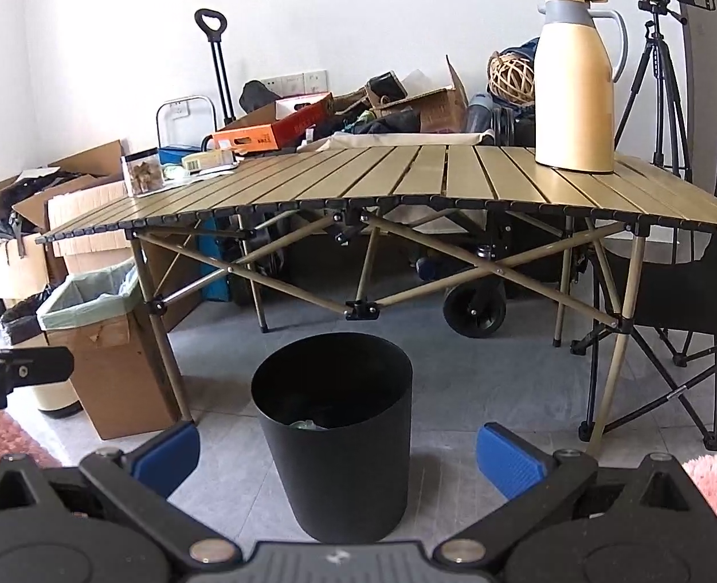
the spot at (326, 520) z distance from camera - 22.0 in
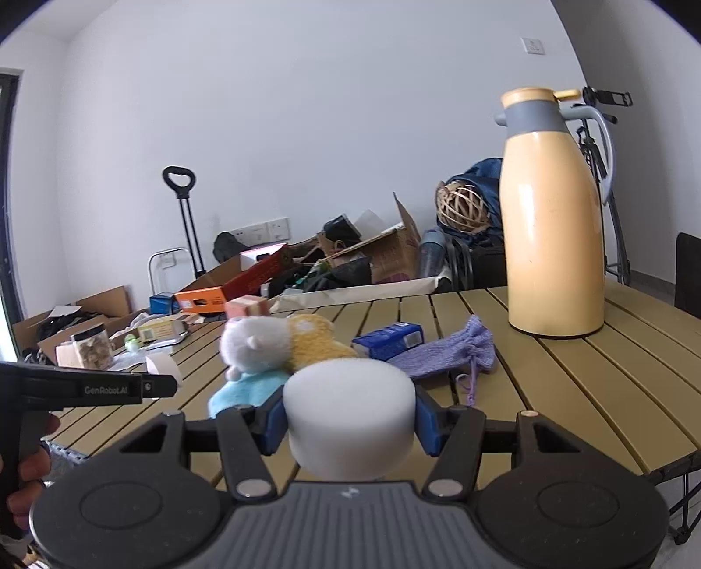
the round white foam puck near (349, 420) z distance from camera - 4.2 in
